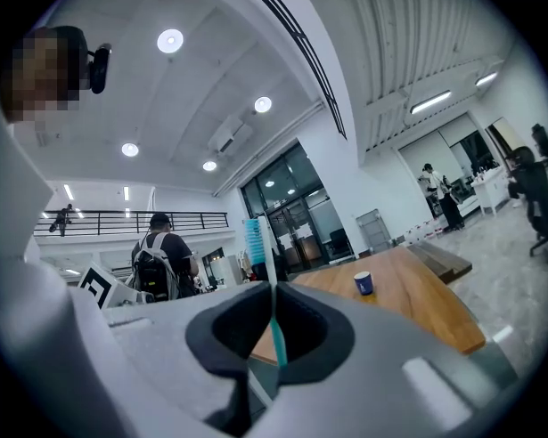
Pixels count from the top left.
- Say the depth of the spot at pixel [271, 118]. Report lengths in meters.
= 4.7
- Which is nearer to the camera, would you say: the spot at pixel [363, 232] or the spot at pixel [200, 163]?
= spot at pixel [363, 232]
- What's the depth to the spot at pixel [207, 102] in meters?
= 3.3
- Tell me if the spot at pixel [221, 192] is beyond 10 m from the camera. Reply YES or NO.
= NO
- does the spot at pixel [258, 105] sit further than 2 m away from the lens
Reply YES or NO.
= YES
- Can you tell how far the spot at pixel [331, 112] is from the camera in meters?
= 2.8
- how far is the spot at pixel [258, 105] from the spot at pixel [363, 232] in real life
Report lengths in meters.
= 4.7
